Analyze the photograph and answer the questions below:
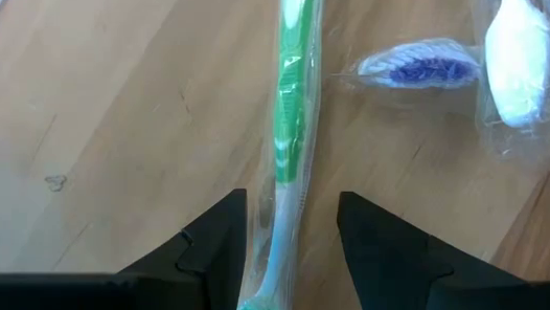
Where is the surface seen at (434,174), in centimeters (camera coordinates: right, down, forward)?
(4.8, 0.6, 10.3)

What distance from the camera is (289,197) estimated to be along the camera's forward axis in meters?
0.104

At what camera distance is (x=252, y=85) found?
0.110 m

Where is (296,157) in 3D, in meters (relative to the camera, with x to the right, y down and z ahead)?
(0.006, 0.001, 0.104)

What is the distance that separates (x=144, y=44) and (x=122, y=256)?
7.2 centimetres

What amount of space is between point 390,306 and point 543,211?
2.39 inches

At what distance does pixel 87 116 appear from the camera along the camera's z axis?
11.4cm

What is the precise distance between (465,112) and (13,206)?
0.501 feet

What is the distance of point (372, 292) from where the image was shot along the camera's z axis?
83mm

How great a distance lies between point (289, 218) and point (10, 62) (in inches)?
4.51

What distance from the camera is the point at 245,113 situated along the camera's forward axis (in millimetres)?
110

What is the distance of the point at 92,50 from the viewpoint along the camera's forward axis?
4.57 inches

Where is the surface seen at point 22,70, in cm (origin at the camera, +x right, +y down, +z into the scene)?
(-9.1, -3.0, 11.8)

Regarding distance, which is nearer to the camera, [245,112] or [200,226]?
[200,226]

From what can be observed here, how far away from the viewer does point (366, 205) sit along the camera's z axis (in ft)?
0.308

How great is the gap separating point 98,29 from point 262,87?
6.3cm

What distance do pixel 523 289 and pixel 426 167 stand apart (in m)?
0.065

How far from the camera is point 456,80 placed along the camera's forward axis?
0.094m

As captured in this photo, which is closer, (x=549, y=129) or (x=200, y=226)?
(x=200, y=226)

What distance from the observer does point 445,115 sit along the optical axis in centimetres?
10.4

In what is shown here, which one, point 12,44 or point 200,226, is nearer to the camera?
point 200,226
